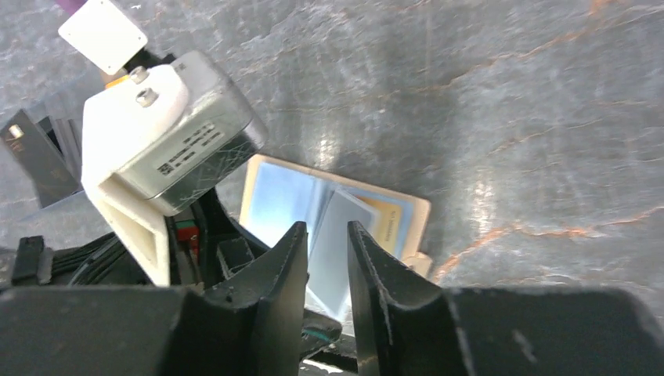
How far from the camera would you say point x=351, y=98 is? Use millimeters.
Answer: about 270 mm
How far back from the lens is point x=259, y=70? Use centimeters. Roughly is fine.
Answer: about 29 cm
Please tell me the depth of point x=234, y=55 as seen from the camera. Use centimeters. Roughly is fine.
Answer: about 30 cm
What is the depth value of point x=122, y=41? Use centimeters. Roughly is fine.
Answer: about 11 cm
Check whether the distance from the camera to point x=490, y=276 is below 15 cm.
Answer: no
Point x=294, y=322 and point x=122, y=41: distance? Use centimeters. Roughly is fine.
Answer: about 11 cm
